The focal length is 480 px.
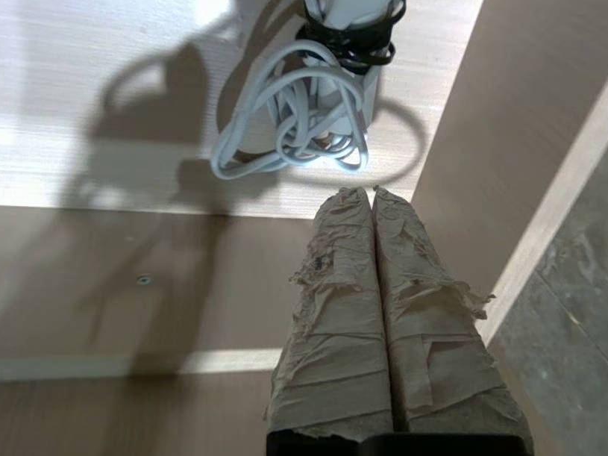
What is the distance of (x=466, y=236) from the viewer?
0.974 feet

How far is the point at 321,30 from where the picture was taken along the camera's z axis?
0.796 feet

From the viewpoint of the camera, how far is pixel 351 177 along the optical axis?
344 millimetres

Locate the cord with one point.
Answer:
[298, 119]

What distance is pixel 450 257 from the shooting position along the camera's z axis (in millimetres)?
314

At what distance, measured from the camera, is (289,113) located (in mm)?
279

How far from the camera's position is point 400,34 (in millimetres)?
291
